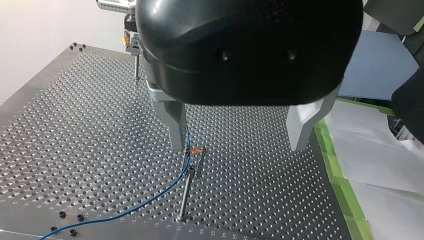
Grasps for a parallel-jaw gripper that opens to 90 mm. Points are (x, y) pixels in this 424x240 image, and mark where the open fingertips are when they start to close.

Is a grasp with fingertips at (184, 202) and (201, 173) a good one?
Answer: No

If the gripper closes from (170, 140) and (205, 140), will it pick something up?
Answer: No

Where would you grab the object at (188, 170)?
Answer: [[178, 167], [207, 168]]

